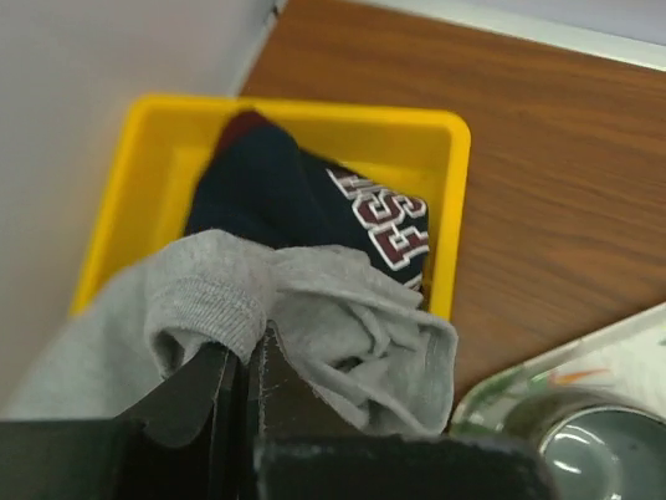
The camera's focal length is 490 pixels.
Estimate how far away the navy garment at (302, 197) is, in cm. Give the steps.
Physical size ≈ 14.2 cm
Endpoints: (207, 168), (429, 237)
Size in the image = √((429 − 207)² + (237 − 168)²) = 232 px
Distance from the camera = focal length × physical size ÷ size in the image = 490 × 14.2 ÷ 232 = 30.0 cm
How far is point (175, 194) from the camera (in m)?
0.411
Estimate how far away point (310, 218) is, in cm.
27.4
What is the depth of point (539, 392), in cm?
31.3
